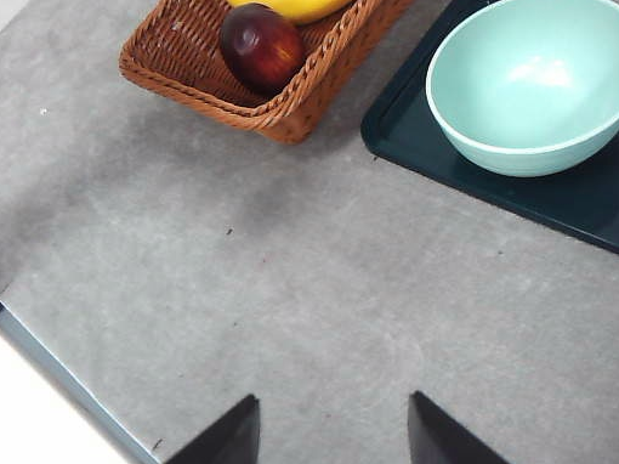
* **end effector tip to the dark reddish fruit distance (m):** 0.344
* **end effector tip to the bowl at pixel (538,78) distance (m):** 0.322
* **end effector tip to the basket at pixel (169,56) distance (m):** 0.435
